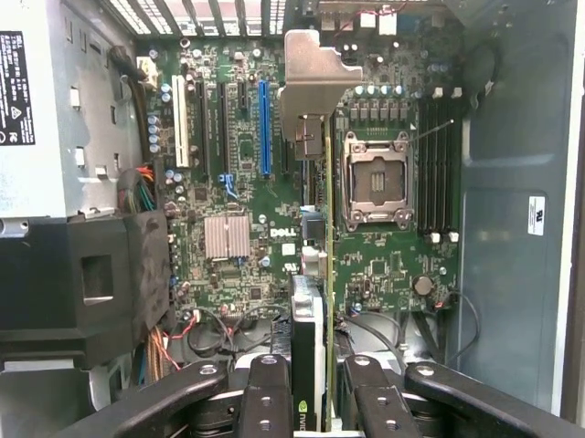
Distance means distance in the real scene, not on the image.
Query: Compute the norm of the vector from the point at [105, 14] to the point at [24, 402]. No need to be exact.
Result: 30 cm.
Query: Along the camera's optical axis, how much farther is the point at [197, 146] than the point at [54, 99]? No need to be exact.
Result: 15 cm.
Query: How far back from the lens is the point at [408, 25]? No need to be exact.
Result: 36 cm.
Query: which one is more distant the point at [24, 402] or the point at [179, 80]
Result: The point at [179, 80].
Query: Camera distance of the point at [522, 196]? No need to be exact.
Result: 29 cm.
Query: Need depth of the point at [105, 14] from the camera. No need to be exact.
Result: 28 cm.
